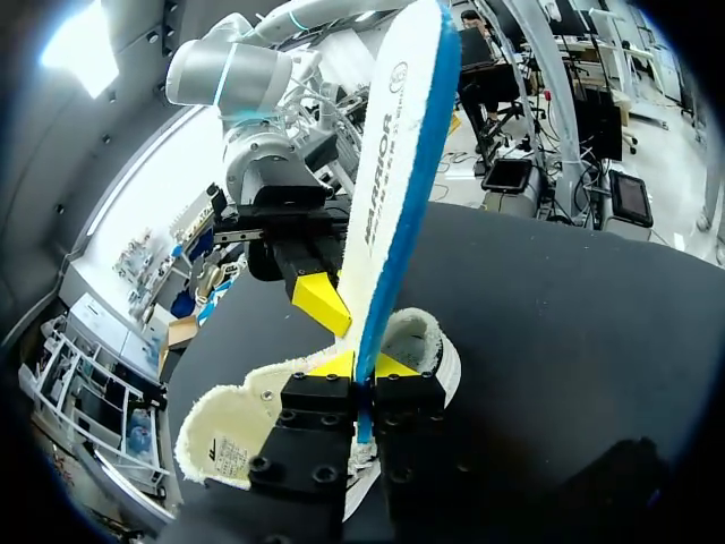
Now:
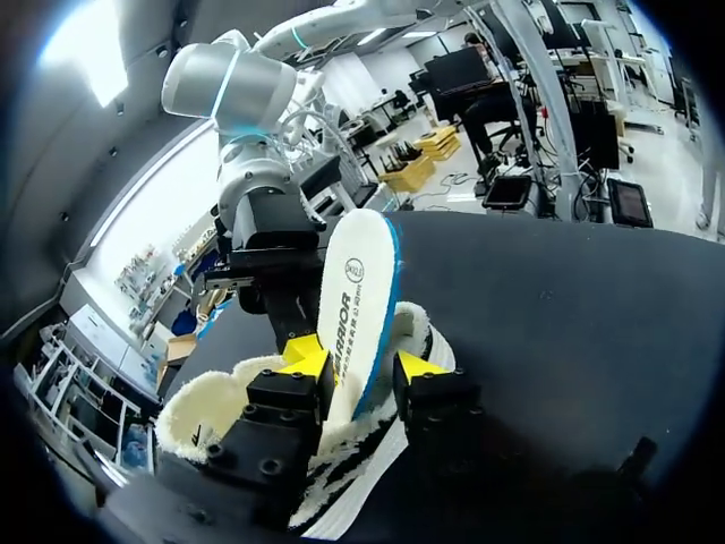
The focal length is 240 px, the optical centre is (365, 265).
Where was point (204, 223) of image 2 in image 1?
[201, 203]
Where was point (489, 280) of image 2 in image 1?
[489, 282]
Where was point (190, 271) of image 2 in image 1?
[188, 251]
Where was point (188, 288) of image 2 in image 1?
[186, 269]
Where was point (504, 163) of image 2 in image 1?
[505, 146]
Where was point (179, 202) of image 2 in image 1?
[174, 183]
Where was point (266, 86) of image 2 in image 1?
[262, 78]
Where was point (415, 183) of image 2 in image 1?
hidden
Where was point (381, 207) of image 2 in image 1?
hidden
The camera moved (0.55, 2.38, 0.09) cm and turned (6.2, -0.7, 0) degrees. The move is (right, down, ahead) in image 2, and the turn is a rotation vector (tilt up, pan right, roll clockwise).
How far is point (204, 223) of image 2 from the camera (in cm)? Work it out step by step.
In image 1: (201, 203)
Lens distortion: too large to triangulate
Estimated depth ≈ 352.1 cm
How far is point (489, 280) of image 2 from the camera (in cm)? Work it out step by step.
In image 1: (489, 282)
Lens distortion: too large to triangulate
Estimated depth ≈ 19.6 cm
